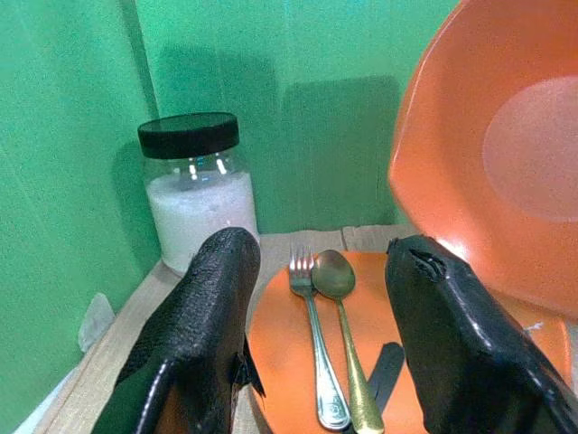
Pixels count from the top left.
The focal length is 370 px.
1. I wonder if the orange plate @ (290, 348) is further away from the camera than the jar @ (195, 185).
no
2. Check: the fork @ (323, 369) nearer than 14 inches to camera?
yes
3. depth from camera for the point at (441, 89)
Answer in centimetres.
~23.2 centimetres
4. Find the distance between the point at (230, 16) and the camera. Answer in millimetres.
~376 millimetres
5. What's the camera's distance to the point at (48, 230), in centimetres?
~27.3 centimetres
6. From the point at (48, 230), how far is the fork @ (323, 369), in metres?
~0.227 metres
